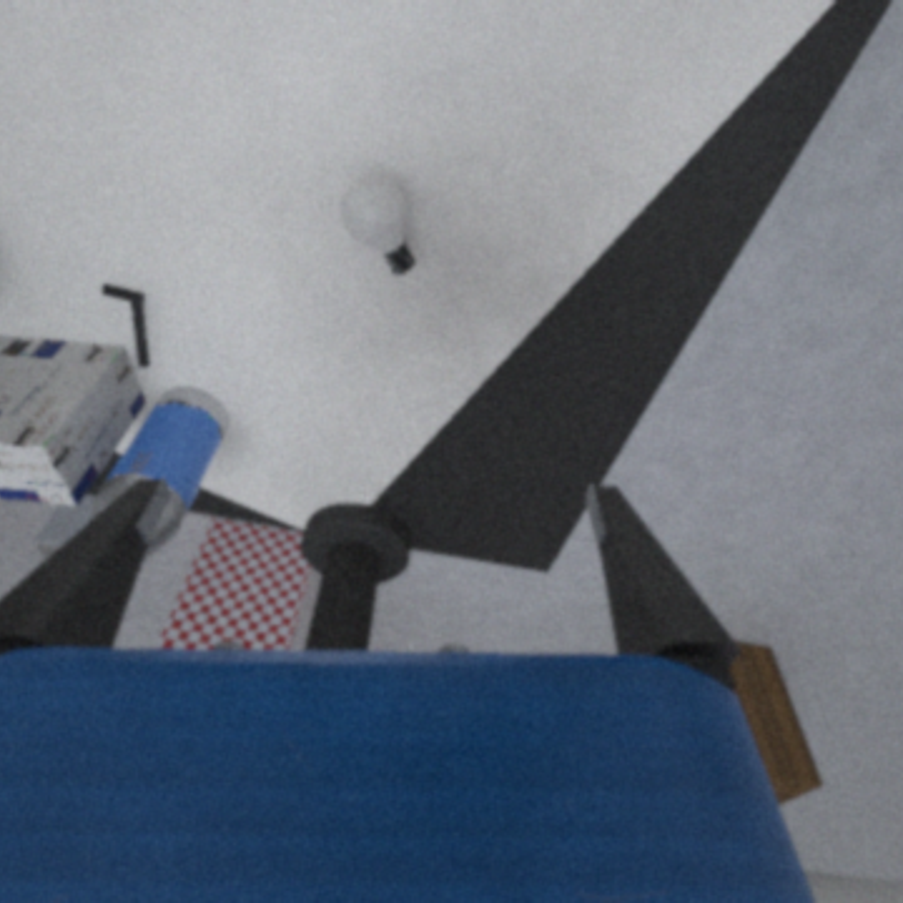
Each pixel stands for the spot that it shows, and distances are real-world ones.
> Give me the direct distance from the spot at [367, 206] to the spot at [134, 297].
157 millimeters
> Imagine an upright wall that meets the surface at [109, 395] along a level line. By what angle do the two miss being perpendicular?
90 deg
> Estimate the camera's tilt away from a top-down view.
44 deg
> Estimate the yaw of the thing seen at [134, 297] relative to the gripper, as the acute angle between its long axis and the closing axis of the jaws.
76 deg
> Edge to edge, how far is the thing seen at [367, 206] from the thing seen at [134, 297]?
134 millimeters
